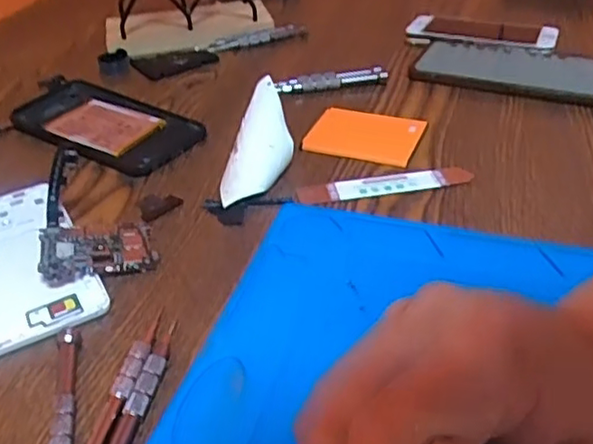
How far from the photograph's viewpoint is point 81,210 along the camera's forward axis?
0.419m

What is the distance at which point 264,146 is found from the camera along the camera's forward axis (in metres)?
0.427

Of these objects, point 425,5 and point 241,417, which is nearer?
point 241,417

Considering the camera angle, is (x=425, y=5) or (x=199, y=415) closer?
(x=199, y=415)

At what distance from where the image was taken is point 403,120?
0.494 m

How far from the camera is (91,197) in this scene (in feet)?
1.424

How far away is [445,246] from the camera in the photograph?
0.375 m

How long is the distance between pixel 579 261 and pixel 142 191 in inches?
10.97

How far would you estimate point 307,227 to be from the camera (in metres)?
0.394

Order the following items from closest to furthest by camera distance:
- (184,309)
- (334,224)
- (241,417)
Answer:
(241,417) → (184,309) → (334,224)

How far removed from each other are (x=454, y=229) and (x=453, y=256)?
0.019m

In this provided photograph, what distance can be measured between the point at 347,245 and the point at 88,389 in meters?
0.166

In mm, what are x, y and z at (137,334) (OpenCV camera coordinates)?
(-83, 59, 330)

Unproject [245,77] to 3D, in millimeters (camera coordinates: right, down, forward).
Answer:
(-48, -135, 593)

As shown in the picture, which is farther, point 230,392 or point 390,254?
point 390,254

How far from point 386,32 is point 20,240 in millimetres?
726

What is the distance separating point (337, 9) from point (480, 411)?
885 mm

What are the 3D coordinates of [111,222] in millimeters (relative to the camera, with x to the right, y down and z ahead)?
(-117, 0, 402)

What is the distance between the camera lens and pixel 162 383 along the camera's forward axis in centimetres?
30.2

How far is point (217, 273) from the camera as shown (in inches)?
14.38

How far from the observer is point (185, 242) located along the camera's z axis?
0.389 meters

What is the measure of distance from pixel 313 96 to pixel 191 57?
0.141 metres

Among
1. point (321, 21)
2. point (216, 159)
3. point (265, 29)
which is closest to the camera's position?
point (216, 159)
